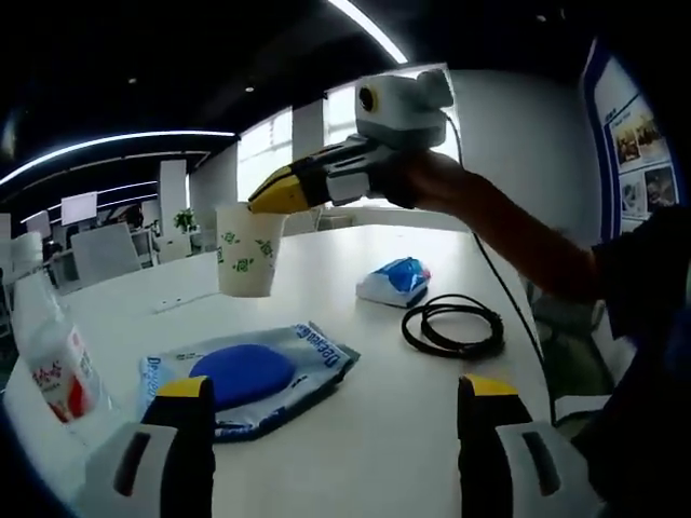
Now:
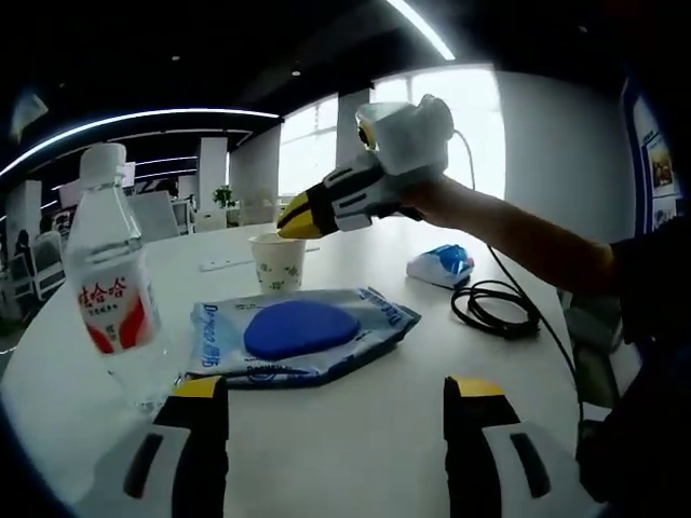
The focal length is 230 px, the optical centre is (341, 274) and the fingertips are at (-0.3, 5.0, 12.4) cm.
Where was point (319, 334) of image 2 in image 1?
[254, 381]
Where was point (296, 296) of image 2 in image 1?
[236, 340]
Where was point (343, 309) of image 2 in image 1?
[281, 351]
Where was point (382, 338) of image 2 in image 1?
[317, 384]
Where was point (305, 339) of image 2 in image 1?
[240, 388]
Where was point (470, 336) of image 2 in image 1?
[422, 363]
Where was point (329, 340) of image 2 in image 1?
[264, 389]
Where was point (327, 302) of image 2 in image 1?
[266, 344]
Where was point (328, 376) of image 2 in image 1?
[260, 430]
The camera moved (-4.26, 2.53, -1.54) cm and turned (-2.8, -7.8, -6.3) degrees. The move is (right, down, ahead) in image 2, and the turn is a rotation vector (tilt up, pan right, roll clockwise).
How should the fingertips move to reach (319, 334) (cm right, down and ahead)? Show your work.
In image 1: (254, 381)
Lens distortion: too large to triangulate
Estimated depth ~ 20.5 cm
Right of the camera ~ -2.0 cm
Down from the camera ~ 5.5 cm
Offset = (right, down, depth) - fingertips = (-2.0, 5.5, 20.5) - (-0.3, 5.0, 12.4) = (-1.7, 0.5, 8.1) cm
Would closing now pinch that exact spot? no
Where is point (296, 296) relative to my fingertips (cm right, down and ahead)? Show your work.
In image 1: (236, 340)
Lens distortion: too large to triangulate
Estimated depth ~ 26.3 cm
Right of the camera = (x - centre x) * depth / focal length = (296 - 341) * 26.3 / 230 = -5.1 cm
Down from the camera = (y - centre y) * depth / focal length = (296 - 274) * 26.3 / 230 = 2.5 cm
Offset = (right, down, depth) - fingertips = (-5.1, 2.5, 26.3) - (-0.3, 5.0, 12.4) = (-4.8, -2.5, 13.9) cm
Would closing now pinch that exact spot? no
